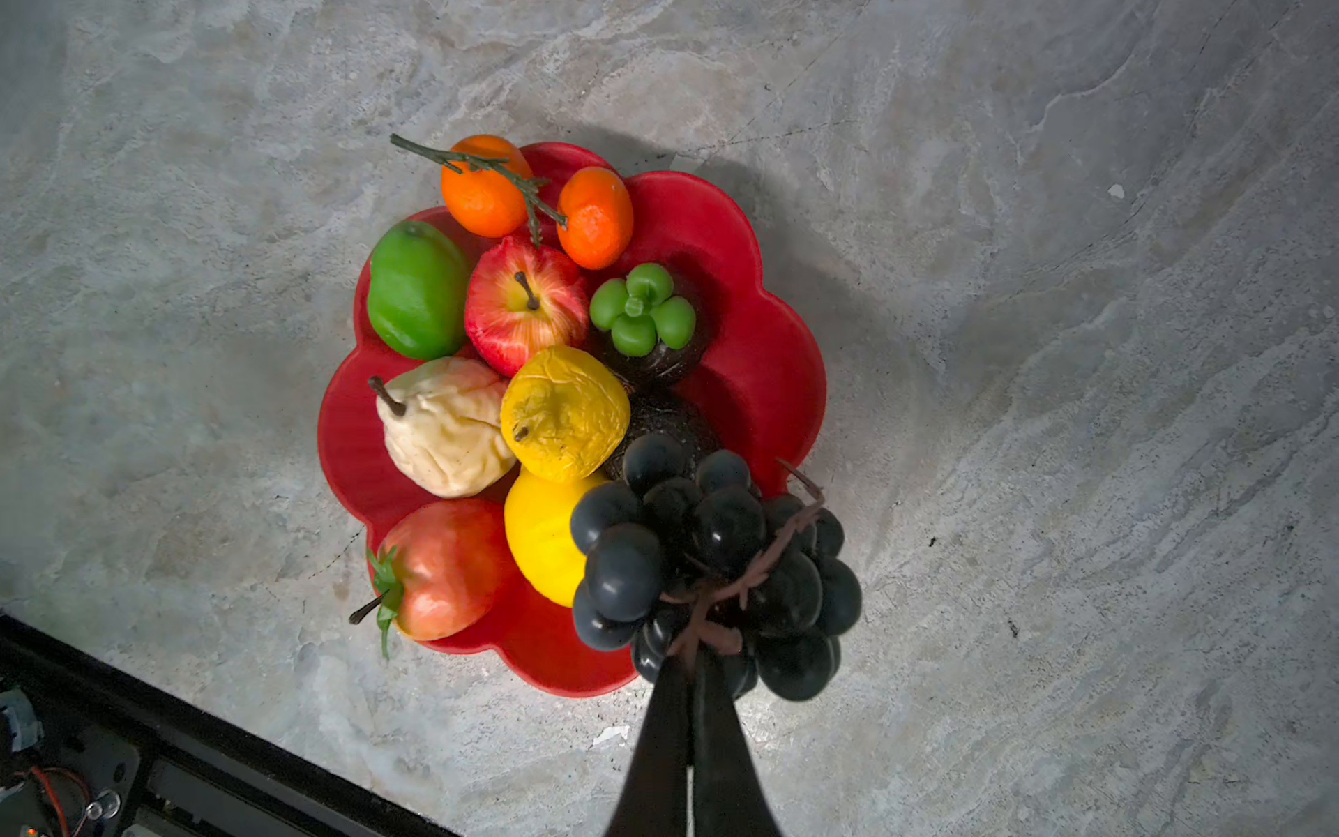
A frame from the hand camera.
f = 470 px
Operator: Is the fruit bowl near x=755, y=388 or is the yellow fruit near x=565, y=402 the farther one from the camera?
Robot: The fruit bowl.
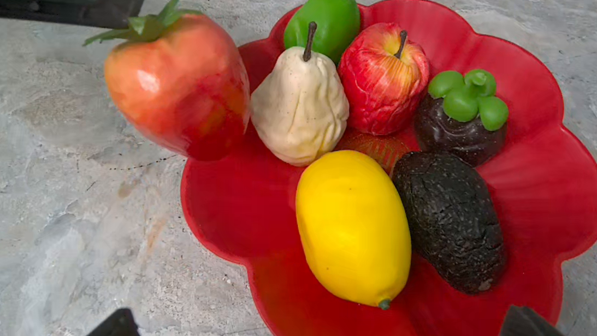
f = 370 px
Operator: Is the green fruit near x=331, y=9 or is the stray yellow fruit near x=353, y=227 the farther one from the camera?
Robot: The green fruit.
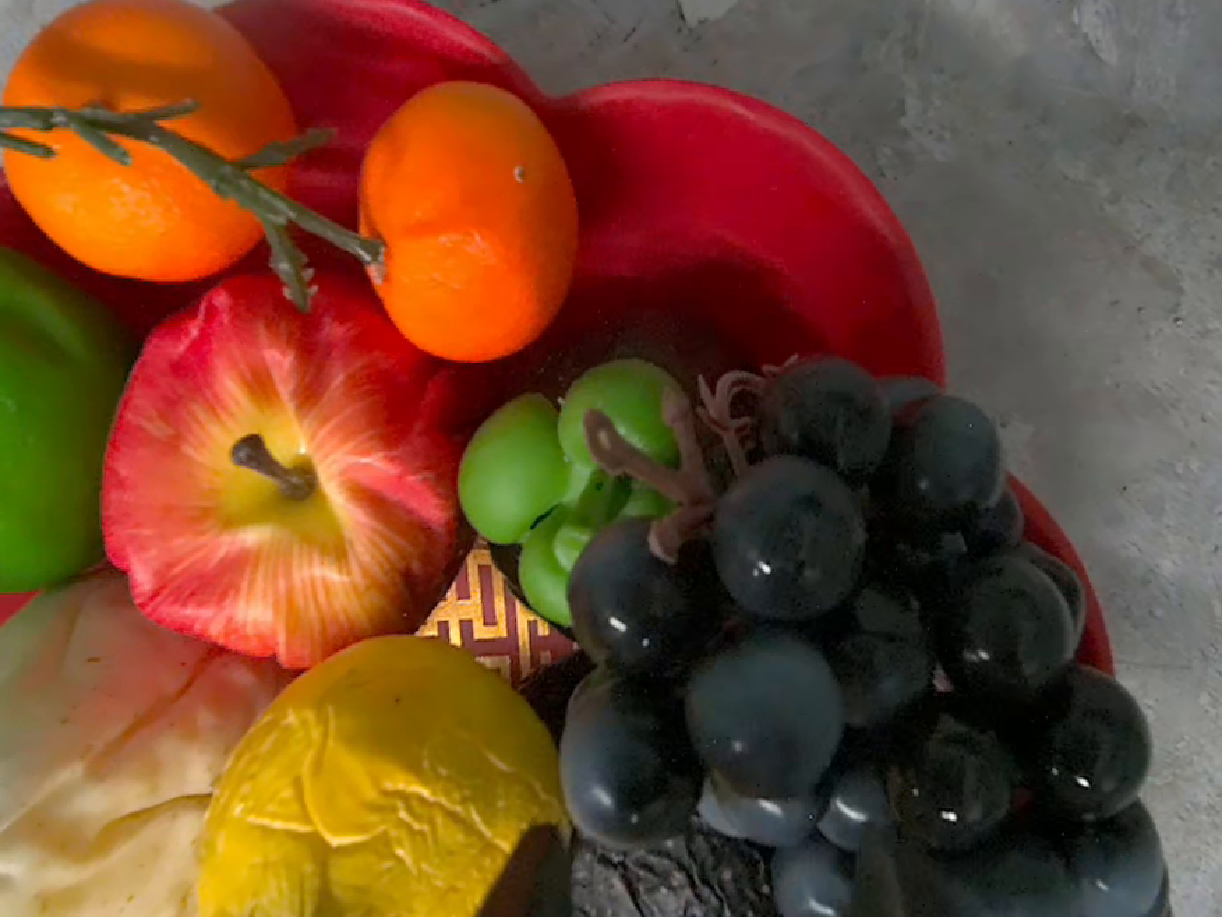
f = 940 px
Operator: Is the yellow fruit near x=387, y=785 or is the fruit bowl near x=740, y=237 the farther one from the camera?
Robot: The fruit bowl.
